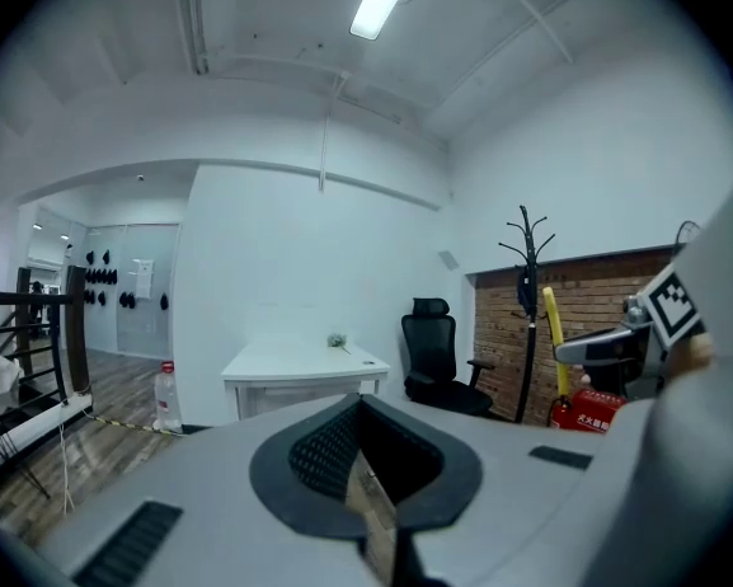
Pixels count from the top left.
is the camera less than 3.3 m away from the point at (x=309, y=182)
Write 1 for yes and 0 for no. 1
So how far is the point at (x=309, y=182) from the point at (x=393, y=215)? Round it. 0.8 m.
Which sits in front relative to the camera, the point at (x=377, y=325) or the point at (x=348, y=402)? The point at (x=348, y=402).
The point at (x=275, y=314) or the point at (x=377, y=160), which one's closer? The point at (x=275, y=314).
